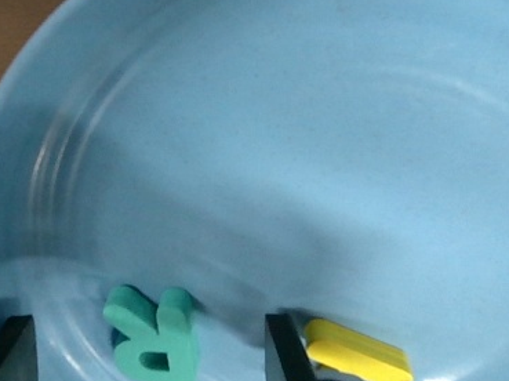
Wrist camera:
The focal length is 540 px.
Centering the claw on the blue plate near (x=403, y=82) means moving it 5.9 cm to the right and 7.7 cm up.
